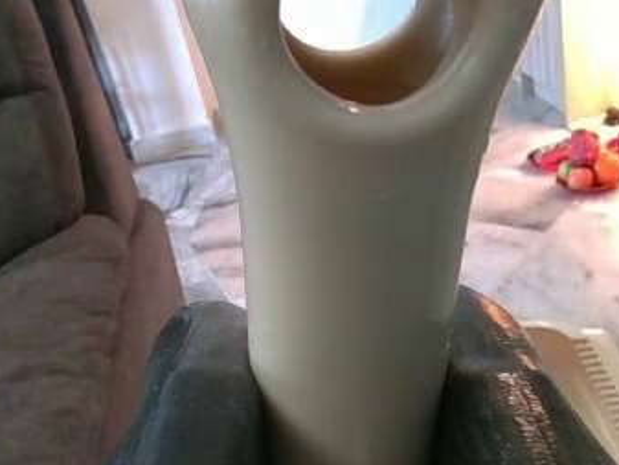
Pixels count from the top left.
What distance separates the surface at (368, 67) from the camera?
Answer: about 7.2 centimeters
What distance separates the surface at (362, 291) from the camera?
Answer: about 6.6 centimeters
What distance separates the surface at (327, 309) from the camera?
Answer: about 6.7 centimeters
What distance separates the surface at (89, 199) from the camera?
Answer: about 106.2 centimeters
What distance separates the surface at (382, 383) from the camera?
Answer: about 7.1 centimeters
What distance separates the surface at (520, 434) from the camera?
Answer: about 6.5 centimeters
